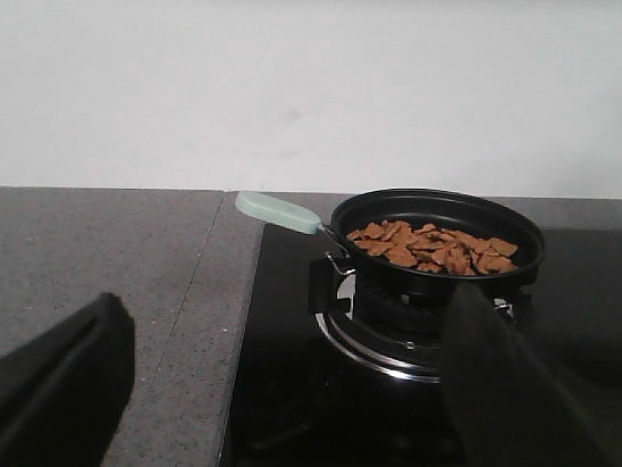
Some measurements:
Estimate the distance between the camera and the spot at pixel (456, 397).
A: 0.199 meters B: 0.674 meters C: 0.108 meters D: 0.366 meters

C

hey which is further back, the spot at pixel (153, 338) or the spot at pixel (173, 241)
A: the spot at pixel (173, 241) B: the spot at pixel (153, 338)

A

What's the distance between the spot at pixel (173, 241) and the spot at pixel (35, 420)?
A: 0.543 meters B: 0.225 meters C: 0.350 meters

A

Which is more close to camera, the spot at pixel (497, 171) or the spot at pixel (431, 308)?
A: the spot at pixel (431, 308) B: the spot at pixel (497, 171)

A

